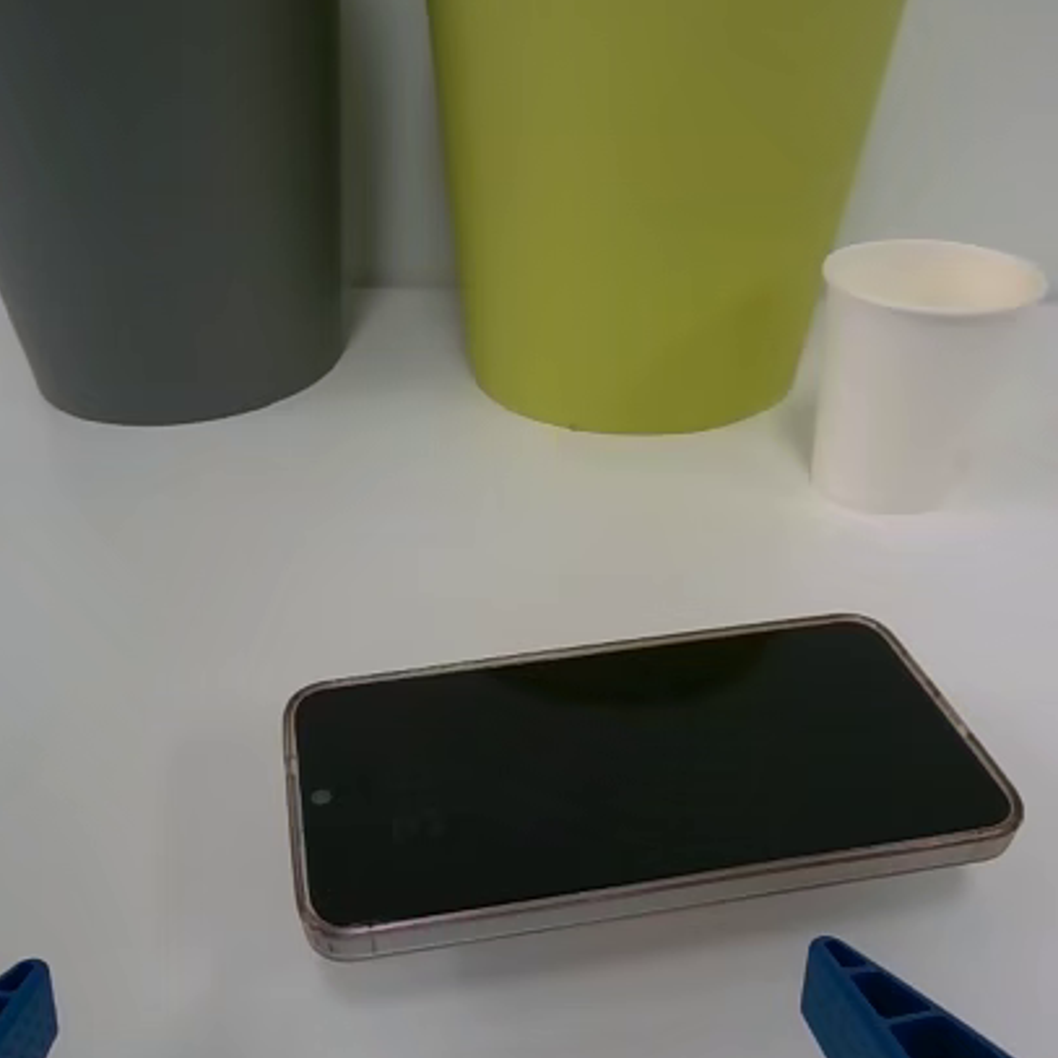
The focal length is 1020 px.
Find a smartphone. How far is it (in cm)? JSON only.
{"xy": [765, 760], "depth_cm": 24.0}
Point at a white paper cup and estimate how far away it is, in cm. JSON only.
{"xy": [908, 354], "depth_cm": 33.7}
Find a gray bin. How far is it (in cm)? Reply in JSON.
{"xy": [141, 113], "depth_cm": 37.9}
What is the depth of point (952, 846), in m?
0.222
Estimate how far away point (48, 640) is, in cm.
35.0
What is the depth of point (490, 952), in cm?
24.8
